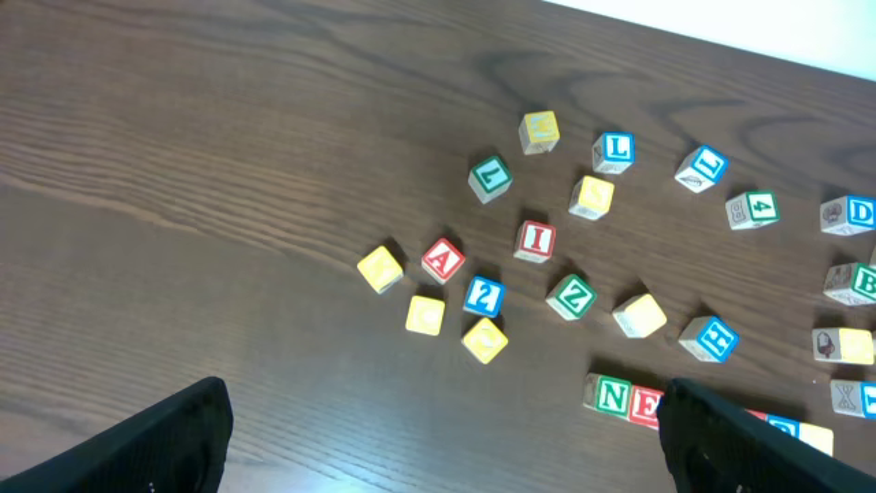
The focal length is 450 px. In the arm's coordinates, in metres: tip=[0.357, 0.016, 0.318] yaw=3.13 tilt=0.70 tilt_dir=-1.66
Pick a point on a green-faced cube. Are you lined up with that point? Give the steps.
Green-faced cube: pixel (570, 300)
Spot straight below the gripper: (416, 367)
Offset right in the picture ≈ 0.135 m
Offset up in the picture ≈ 0.060 m
Picture right, in the arm's axes = (cos(yaw), sin(yaw)) = (cos(3.13), sin(3.13)) = (-1.000, 0.012)
Picture up, in the arm's axes = (-sin(yaw), cos(yaw)) = (-0.012, -1.000)
Move = offset right × picture right + offset up × picture up = 0.135 × (-1.000, 0.012) + 0.060 × (-0.012, -1.000) = (-0.136, -0.058) m
Goal = tip + move = (0.357, 0.016) + (-0.136, -0.058) = (0.221, -0.042) m
Distance to move = √((-0.136)² + (-0.058)²) = 0.148 m
Lined up (within 0.02 m)? 0.148 ≥ 0.02, so no
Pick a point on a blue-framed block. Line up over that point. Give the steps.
Blue-framed block: pixel (485, 295)
Spot straight below the gripper: (416, 367)
Offset right in the picture ≈ 0.059 m
Offset up in the picture ≈ 0.064 m
Picture right, in the arm's axes = (cos(yaw), sin(yaw)) = (cos(3.13), sin(3.13)) = (-1.000, 0.012)
Picture up, in the arm's axes = (-sin(yaw), cos(yaw)) = (-0.012, -1.000)
Move = offset right × picture right + offset up × picture up = 0.059 × (-1.000, 0.012) + 0.064 × (-0.012, -1.000) = (-0.060, -0.063) m
Goal = tip + move = (0.357, 0.016) + (-0.060, -0.063) = (0.297, -0.047) m
Distance to move = √((-0.060)² + (-0.063)²) = 0.087 m
Already lined up (within 0.02 m)? 0.087 ≥ 0.02, so no
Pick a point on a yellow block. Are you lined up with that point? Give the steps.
Yellow block: pixel (427, 308)
Spot straight below the gripper: (416, 367)
Offset right in the picture ≈ 0.007 m
Offset up in the picture ≈ 0.051 m
Picture right, in the arm's axes = (cos(yaw), sin(yaw)) = (cos(3.13), sin(3.13)) = (-1.000, 0.012)
Picture up, in the arm's axes = (-sin(yaw), cos(yaw)) = (-0.012, -1.000)
Move = offset right × picture right + offset up × picture up = 0.007 × (-1.000, 0.012) + 0.051 × (-0.012, -1.000) = (-0.008, -0.051) m
Goal = tip + move = (0.357, 0.016) + (-0.008, -0.051) = (0.349, -0.035) m
Distance to move = √((-0.008)² + (-0.051)²) = 0.052 m
Lined up (within 0.02 m)? 0.052 ≥ 0.02, so no
